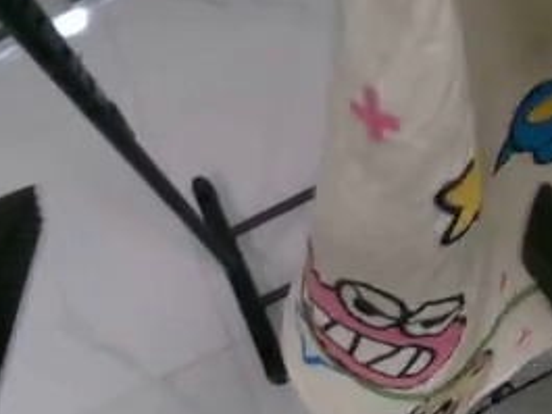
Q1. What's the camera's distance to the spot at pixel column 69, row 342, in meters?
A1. 1.183 m, roughly.

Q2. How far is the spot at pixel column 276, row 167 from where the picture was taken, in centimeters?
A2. Around 125.9 cm.

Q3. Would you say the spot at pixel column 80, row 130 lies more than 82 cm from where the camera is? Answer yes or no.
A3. Yes.

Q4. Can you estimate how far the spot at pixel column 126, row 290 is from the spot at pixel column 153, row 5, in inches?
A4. About 25.9 in apart.

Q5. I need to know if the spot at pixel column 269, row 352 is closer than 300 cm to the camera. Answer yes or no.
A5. Yes.

